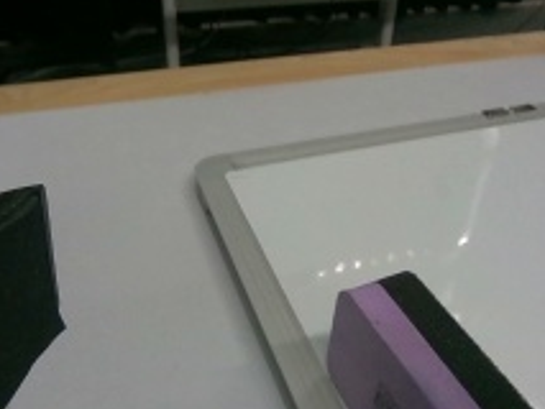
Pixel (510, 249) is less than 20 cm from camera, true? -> no
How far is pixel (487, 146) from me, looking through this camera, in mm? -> Pixel (487, 146) sits about 370 mm away.
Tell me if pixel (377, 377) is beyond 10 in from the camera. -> no
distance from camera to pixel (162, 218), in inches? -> It's roughly 12.2 in from the lens.
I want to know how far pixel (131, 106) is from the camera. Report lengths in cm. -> It's roughly 41.8 cm from the lens.
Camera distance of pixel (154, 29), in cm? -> Looks like 179.5 cm.
